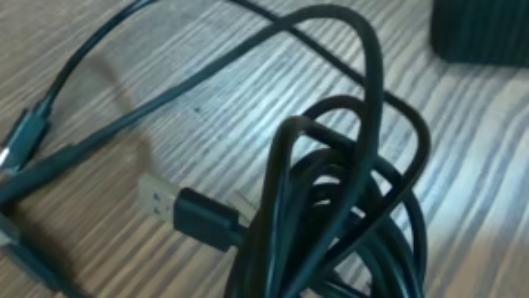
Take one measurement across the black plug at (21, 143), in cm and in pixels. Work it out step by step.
Actual size ~ 2.3 cm
Edge pixels: (5, 170), (39, 115)
Size in pixels = sqrt((39 - 5)**2 + (170 - 115)**2) = 65 px
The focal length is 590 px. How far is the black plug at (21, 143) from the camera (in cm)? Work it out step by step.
Distance from the camera = focal length * actual size / size in pixels = 590 * 2.3 / 65 = 20.9 cm
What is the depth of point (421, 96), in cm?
29.7
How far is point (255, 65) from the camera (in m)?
0.261
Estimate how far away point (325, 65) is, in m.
0.278
